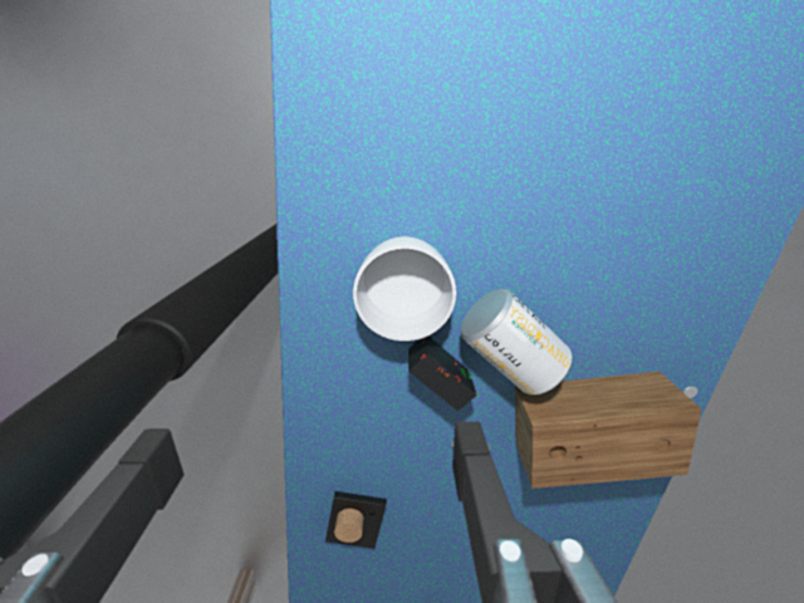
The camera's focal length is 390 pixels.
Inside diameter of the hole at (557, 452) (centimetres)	2.1cm
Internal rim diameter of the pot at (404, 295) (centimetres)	10.1cm
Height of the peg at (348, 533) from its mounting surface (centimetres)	2.4cm
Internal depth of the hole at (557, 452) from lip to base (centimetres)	1.4cm
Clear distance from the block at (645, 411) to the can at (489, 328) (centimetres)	2.4cm
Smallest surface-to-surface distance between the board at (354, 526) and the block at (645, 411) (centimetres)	21.4cm
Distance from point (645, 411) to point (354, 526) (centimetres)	41.9cm
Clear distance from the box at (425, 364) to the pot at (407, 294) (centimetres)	2.4cm
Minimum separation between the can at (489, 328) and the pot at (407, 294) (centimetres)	3.0cm
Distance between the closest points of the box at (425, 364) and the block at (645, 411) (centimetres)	6.5cm
